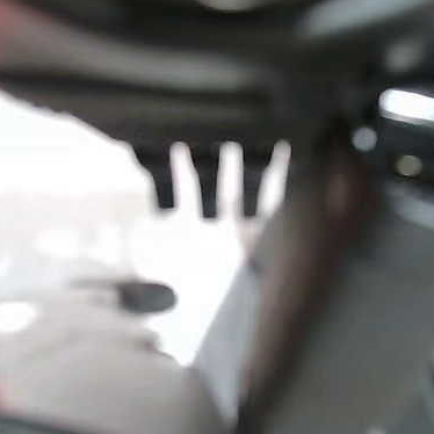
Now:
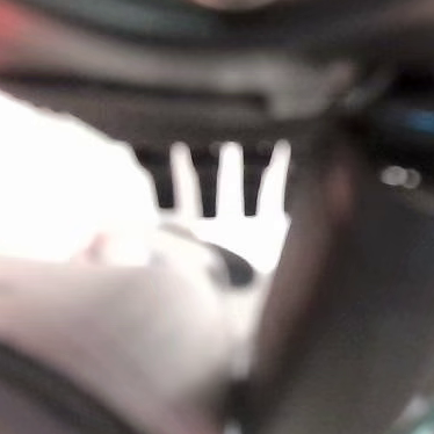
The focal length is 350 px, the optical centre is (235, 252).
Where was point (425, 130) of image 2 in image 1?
on the gripper
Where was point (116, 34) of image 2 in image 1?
on the gripper
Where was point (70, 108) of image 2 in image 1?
on the gripper
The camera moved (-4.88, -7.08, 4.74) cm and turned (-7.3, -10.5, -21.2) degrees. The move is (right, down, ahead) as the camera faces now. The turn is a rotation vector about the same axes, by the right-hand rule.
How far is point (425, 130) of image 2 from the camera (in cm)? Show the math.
Match in image 1: it moves with the camera, so can't triangulate
Depth by eye ≈ 4.7 cm
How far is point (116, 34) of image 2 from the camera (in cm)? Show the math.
Match in image 1: it moves with the camera, so can't triangulate
Depth by eye ≈ 4.4 cm
